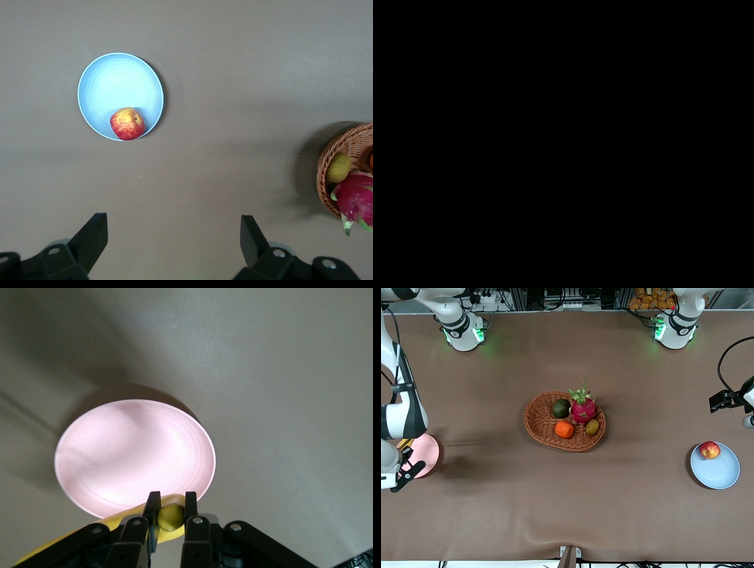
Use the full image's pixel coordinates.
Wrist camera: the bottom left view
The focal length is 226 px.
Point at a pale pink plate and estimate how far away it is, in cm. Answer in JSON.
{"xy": [134, 453], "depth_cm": 29.2}
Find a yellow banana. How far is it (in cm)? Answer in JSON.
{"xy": [173, 517], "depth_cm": 14.0}
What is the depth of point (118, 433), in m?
0.273
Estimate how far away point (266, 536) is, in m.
0.106
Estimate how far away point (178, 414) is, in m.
0.267
